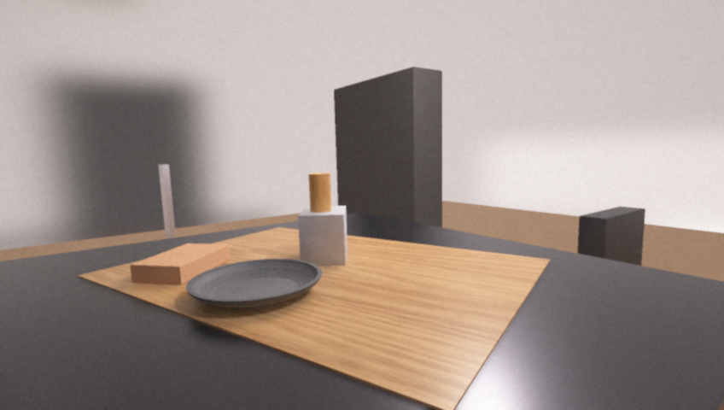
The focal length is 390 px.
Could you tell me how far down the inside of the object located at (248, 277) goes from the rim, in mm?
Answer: 17 mm
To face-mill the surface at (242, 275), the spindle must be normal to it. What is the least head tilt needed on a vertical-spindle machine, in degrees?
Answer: 25°
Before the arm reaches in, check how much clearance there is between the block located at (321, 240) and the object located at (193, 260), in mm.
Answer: 118 mm
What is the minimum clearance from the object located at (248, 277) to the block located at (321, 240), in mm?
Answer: 30 mm
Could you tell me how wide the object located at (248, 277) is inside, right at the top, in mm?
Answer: 143 mm
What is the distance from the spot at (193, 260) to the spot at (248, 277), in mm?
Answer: 81 mm
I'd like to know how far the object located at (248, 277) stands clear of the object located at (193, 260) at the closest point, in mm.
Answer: 35 mm
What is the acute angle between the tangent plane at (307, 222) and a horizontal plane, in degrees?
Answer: 90°
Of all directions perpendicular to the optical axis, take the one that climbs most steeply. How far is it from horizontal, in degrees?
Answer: 82°
